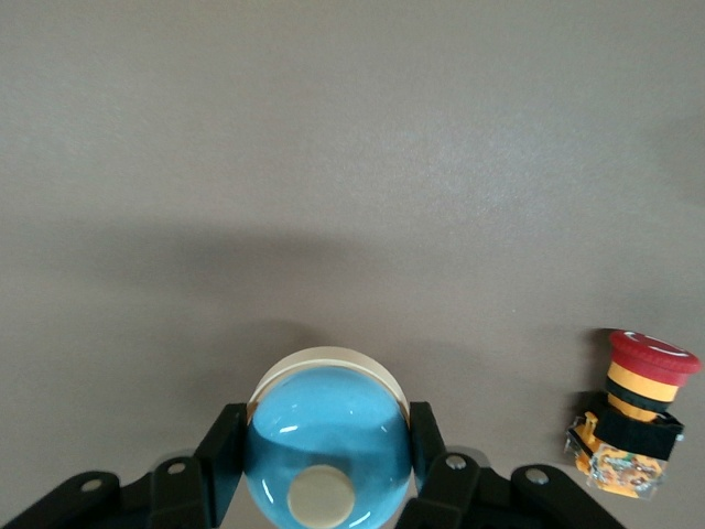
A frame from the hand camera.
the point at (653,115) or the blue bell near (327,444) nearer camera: blue bell near (327,444)
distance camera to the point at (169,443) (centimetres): 23.6
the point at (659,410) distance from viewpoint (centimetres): 19.9
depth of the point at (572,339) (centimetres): 22.3
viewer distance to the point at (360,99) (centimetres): 21.3
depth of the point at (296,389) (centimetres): 13.6
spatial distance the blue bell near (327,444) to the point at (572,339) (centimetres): 15.6
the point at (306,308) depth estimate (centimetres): 22.6
